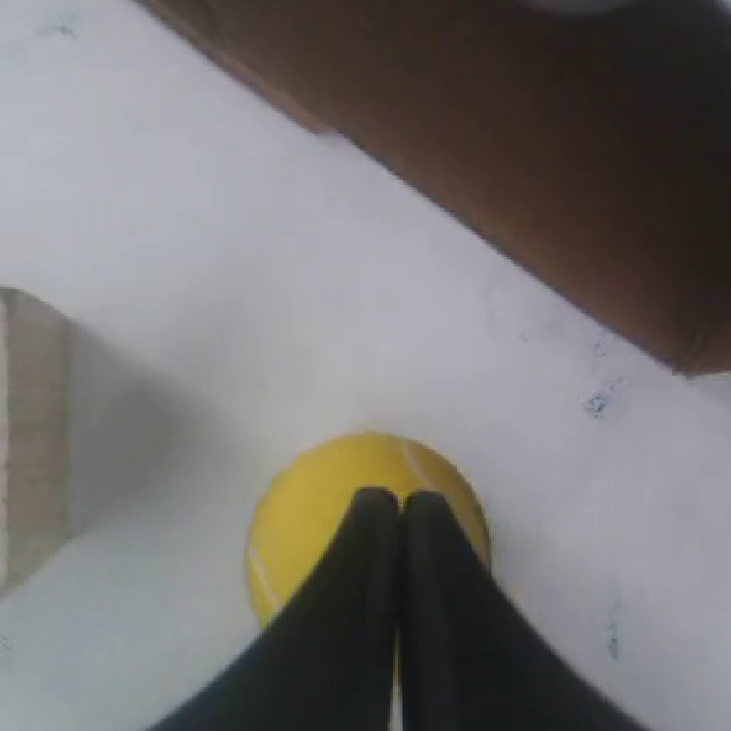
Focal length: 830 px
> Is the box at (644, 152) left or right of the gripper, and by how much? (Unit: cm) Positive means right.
7.5
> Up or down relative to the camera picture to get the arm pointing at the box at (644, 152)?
up
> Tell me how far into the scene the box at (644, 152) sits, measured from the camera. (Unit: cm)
24.9
